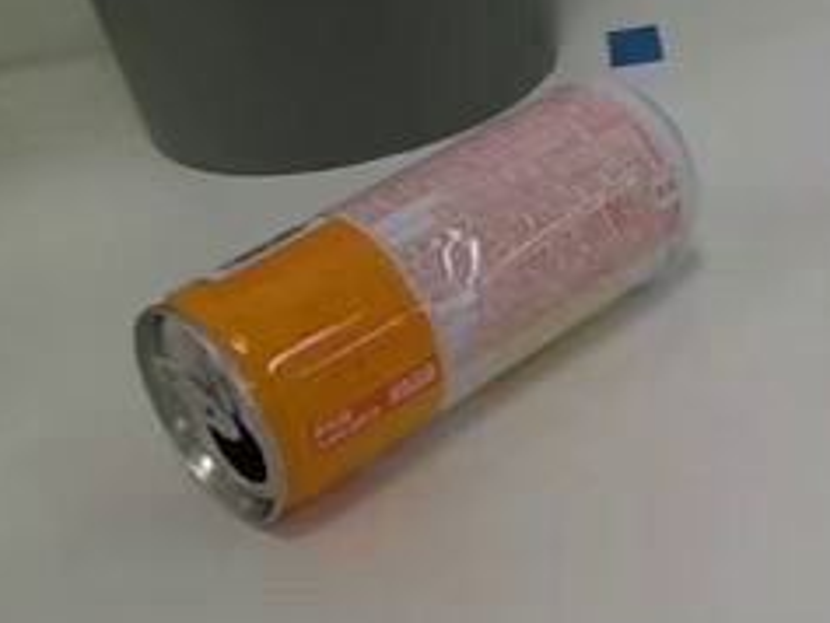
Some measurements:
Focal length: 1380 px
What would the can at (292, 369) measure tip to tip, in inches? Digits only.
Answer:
5.4
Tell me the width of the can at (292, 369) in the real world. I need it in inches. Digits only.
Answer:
1.9
